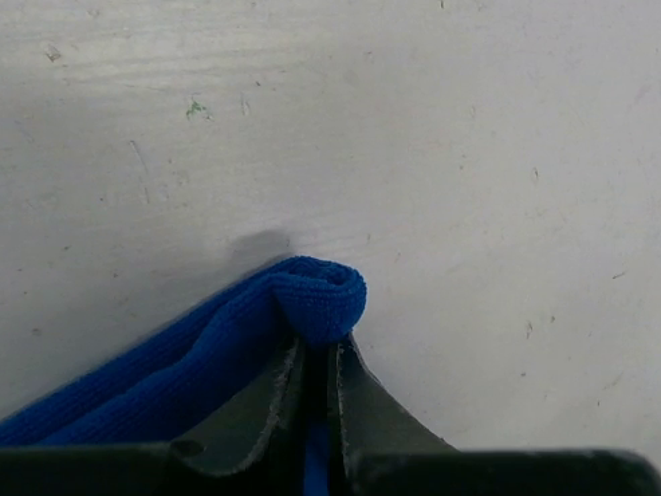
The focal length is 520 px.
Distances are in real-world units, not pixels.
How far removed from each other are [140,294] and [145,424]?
3.5cm

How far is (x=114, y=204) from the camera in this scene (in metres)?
0.129

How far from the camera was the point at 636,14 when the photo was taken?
0.211 meters

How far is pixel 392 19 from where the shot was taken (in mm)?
156

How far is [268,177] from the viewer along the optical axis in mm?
147

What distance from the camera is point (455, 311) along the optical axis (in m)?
0.193

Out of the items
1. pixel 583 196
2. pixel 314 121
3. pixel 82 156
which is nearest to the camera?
pixel 82 156

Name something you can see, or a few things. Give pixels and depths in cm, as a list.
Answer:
- blue towel [168,386]: 14.1 cm

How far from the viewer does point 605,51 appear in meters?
0.206

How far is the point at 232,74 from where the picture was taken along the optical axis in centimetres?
13.7

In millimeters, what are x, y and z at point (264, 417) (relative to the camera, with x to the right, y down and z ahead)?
(-11, 28, 86)

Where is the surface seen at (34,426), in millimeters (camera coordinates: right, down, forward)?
(-72, 43, 128)

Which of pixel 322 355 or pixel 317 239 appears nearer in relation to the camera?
pixel 322 355

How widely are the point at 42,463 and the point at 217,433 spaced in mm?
47

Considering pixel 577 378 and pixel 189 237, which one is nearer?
pixel 189 237

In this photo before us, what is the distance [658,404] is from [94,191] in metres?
0.310

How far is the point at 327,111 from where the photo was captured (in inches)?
5.97

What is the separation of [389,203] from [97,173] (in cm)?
8.6
